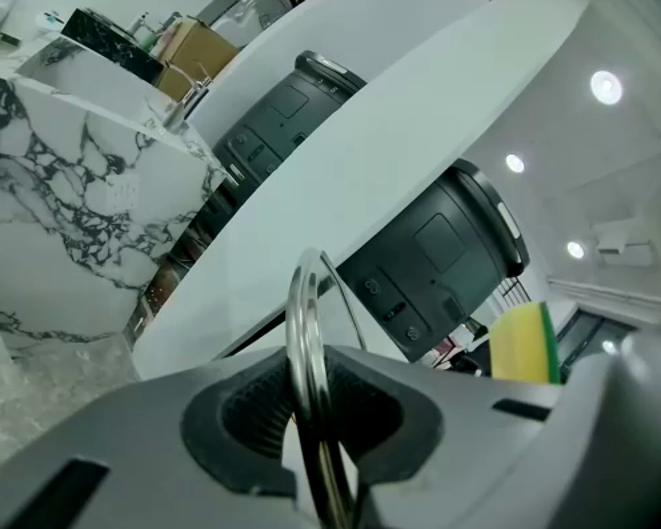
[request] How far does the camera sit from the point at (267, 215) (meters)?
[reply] 0.367 meters
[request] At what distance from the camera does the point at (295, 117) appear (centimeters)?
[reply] 66.0 centimeters
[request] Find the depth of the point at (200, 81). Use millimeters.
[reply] 308 millimeters
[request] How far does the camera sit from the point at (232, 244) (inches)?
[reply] 15.3 inches
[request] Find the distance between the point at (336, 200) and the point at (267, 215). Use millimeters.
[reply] 138 millimeters
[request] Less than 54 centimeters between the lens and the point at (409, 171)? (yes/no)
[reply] Yes
